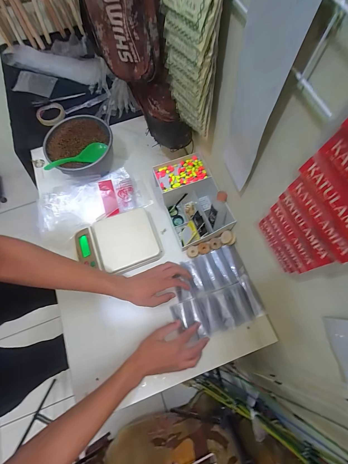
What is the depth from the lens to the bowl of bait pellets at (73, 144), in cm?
65.2
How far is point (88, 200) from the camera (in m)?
0.623
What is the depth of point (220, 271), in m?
0.571
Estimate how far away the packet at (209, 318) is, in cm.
54.5
